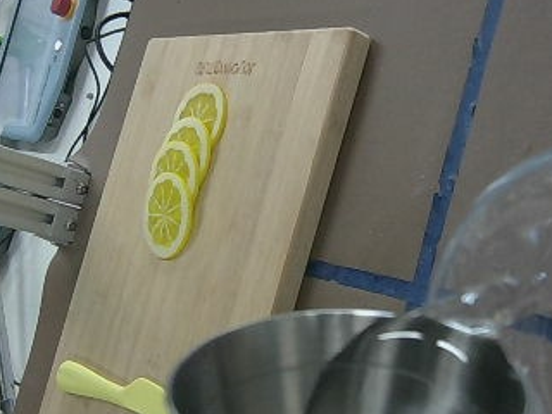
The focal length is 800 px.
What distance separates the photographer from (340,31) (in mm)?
477

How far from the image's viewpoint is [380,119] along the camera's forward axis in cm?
45.6

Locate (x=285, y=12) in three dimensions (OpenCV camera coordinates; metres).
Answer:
(0.006, -0.133, 0.550)

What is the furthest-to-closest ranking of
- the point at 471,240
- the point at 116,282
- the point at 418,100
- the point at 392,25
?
1. the point at 116,282
2. the point at 392,25
3. the point at 418,100
4. the point at 471,240

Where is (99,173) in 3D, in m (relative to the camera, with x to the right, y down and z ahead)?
(-0.149, -0.028, 0.677)

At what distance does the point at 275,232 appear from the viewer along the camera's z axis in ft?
1.562

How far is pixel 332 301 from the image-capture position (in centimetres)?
44.9

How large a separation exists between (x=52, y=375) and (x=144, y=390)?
0.137 m

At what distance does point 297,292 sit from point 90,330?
209mm

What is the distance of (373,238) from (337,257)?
0.027 metres

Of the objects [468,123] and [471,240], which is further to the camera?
[468,123]

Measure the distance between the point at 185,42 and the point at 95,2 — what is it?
45.7cm

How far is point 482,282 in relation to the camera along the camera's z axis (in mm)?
164

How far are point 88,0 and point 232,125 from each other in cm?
55.3

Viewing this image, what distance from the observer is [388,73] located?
0.461 meters

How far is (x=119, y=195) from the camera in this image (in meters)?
0.623

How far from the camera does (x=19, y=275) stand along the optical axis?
0.989m

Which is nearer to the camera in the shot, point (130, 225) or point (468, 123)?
point (468, 123)

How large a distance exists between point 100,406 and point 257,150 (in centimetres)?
21.9

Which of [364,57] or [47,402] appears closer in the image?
[364,57]

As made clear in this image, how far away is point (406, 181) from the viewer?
0.430m

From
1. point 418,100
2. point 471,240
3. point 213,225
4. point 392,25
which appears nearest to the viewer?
point 471,240

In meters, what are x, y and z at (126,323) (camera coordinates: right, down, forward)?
(-0.106, 0.083, 0.571)
